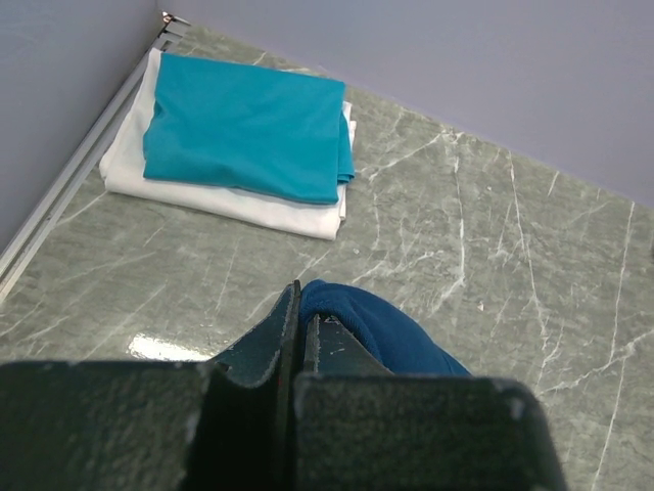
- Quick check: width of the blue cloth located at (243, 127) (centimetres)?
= 23.7
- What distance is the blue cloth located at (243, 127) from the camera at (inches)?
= 18.6
